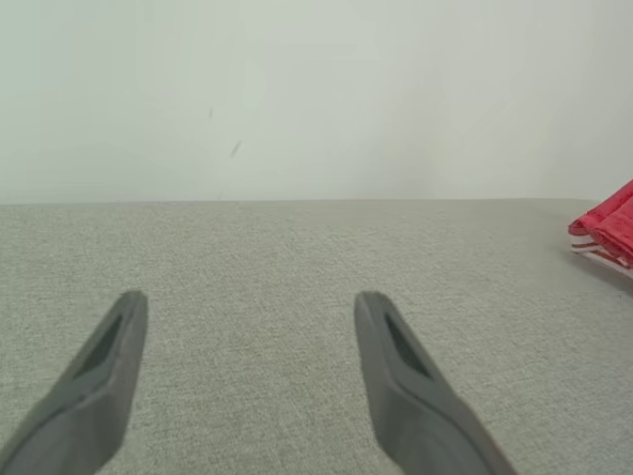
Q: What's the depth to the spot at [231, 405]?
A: Approx. 19.5 centimetres
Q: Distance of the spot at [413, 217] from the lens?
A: Approx. 44.4 centimetres
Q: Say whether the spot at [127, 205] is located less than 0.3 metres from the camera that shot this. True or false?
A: False
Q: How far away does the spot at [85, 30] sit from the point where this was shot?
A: Approx. 41.8 centimetres
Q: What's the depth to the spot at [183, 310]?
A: Approx. 24.2 centimetres
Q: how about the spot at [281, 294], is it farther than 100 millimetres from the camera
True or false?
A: True
